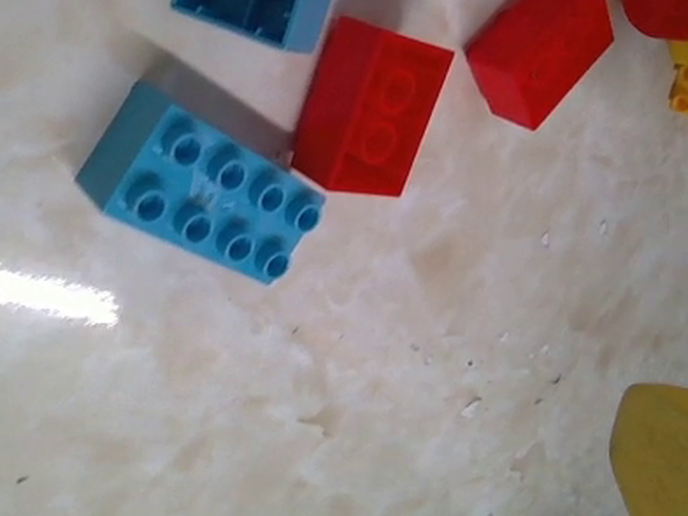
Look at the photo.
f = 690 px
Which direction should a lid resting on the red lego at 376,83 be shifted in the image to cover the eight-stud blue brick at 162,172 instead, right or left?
left

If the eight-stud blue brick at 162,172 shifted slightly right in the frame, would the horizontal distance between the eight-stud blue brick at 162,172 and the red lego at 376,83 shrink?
yes

